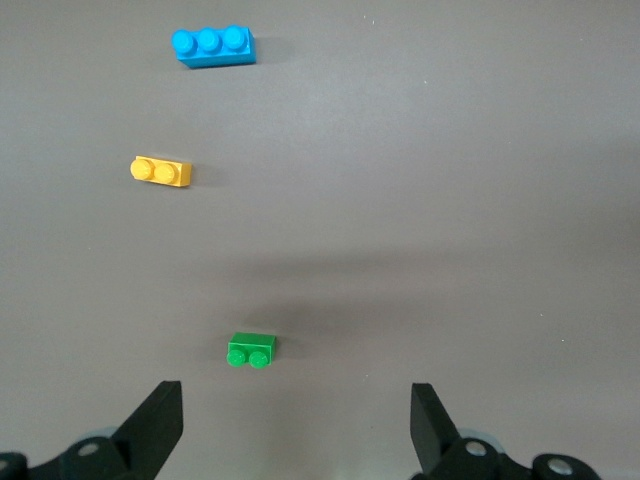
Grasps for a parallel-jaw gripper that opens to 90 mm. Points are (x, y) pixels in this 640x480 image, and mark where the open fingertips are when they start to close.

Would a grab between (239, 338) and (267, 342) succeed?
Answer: No

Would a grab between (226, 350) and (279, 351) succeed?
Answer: Yes

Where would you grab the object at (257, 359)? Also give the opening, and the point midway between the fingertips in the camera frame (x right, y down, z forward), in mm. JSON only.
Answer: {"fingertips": [[224, 346], [280, 350]], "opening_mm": 82, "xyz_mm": [-105, 154, 575]}

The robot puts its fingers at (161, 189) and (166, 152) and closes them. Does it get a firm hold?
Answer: Yes

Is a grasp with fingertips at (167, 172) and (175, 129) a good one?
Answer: No

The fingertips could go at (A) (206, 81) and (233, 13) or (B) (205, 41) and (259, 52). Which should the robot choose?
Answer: A

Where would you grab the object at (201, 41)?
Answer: [[214, 26], [218, 69]]

